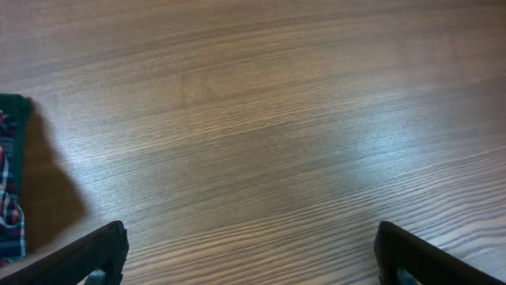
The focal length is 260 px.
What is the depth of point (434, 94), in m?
0.430
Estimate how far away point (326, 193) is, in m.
0.371
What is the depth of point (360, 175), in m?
0.384
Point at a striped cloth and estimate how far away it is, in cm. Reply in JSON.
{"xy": [16, 241], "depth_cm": 28.8}
